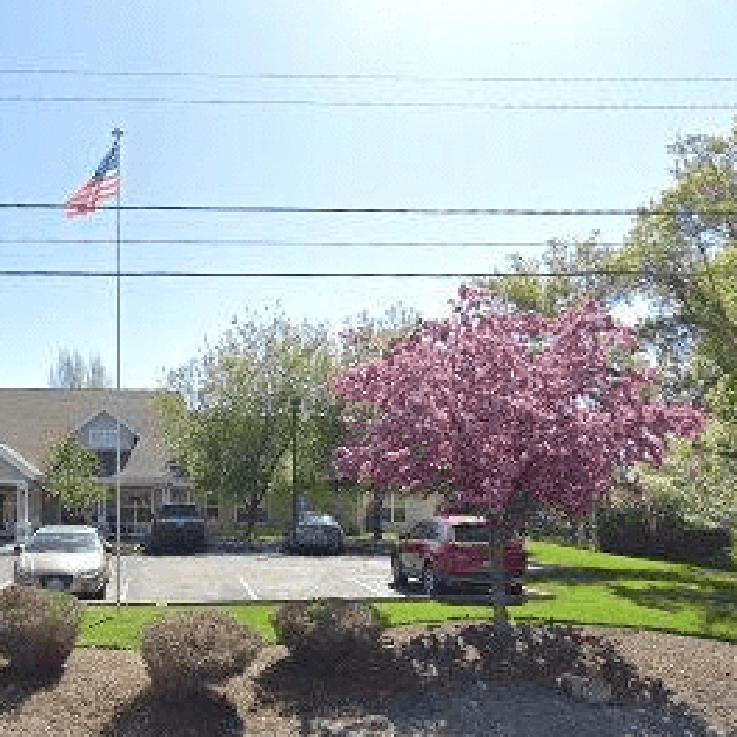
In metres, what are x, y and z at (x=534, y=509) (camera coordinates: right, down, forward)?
(1.93, 1.73, 12.94)

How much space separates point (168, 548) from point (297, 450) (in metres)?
8.39

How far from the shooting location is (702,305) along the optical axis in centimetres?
2955

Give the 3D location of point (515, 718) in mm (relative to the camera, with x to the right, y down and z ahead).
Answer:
(1452, 3513, 10537)

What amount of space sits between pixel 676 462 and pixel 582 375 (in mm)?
3998

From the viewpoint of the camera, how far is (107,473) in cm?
4664

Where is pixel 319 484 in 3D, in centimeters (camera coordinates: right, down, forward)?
(-204, 479, 4306)

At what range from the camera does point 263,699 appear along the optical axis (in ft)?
34.9

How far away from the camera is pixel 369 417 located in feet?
42.9

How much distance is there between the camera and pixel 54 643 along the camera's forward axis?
35.0 feet

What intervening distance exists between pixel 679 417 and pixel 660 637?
304cm

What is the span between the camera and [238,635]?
34.1 ft

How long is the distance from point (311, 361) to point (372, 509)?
841cm

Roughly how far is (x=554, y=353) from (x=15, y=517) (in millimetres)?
35017

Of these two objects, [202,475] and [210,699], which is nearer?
[210,699]

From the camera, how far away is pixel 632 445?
492 inches

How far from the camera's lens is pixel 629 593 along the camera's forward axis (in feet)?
67.7

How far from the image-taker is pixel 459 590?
1951 centimetres

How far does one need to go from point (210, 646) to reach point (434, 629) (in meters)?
3.75
